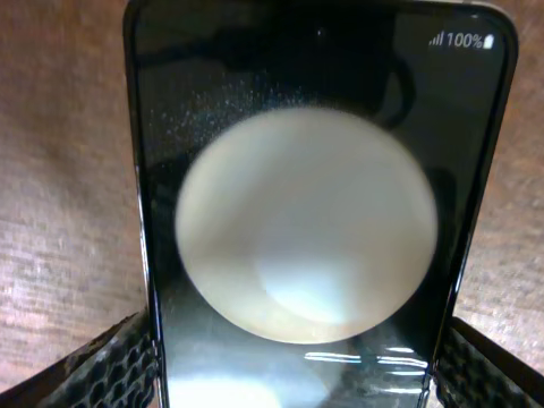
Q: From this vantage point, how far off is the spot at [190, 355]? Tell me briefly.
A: The depth is 9.5 cm.
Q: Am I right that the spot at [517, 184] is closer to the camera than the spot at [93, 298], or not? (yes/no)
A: yes
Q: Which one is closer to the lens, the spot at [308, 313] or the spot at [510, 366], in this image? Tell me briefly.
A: the spot at [510, 366]
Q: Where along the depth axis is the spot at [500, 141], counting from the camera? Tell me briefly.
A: It's 7.6 cm away.
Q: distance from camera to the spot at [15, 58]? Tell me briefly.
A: Approximately 8.1 cm.
